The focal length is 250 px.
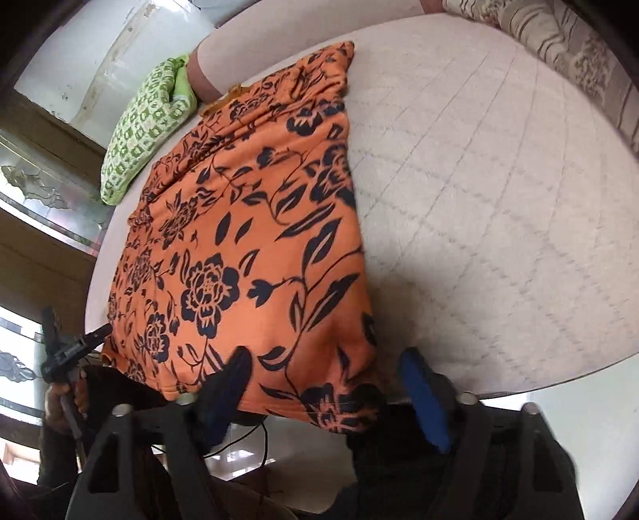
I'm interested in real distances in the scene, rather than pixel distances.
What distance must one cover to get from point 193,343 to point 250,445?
753 mm

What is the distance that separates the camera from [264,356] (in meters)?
0.138

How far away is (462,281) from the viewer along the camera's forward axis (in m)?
0.106

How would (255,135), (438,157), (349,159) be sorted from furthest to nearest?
(255,135)
(349,159)
(438,157)

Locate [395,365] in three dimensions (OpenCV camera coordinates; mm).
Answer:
(35, 40, 110)

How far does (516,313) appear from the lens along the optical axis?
0.290 feet

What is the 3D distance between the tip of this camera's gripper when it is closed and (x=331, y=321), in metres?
0.017

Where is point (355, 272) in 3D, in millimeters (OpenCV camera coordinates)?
(17, -5, 131)

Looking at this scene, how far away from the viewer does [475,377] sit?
0.297ft

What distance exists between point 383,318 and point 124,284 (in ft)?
1.353

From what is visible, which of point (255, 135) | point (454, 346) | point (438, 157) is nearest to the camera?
point (454, 346)

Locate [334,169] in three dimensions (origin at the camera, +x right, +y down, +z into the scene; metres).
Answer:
(0.008, -0.082, 0.167)

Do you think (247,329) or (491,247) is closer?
(491,247)

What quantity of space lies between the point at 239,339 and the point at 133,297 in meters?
0.248

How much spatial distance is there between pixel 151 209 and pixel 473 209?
1.341 ft

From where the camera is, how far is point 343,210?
0.149m

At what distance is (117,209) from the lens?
0.677 metres

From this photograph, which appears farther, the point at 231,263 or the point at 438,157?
the point at 231,263

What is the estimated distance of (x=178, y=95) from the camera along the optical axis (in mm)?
494

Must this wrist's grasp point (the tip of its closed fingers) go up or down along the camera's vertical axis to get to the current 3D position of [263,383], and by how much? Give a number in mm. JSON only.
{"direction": "down", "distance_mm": 24}

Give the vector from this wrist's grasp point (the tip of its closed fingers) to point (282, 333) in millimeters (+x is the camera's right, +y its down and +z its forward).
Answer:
(-24, -7, 7)

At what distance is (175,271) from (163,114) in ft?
2.060

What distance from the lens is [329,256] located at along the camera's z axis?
0.140 m

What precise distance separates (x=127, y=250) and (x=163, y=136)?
0.453 m

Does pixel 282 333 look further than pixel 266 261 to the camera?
No

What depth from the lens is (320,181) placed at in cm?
16.8

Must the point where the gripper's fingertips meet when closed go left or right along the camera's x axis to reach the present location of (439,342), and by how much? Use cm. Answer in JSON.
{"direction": "right", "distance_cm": 5.3}
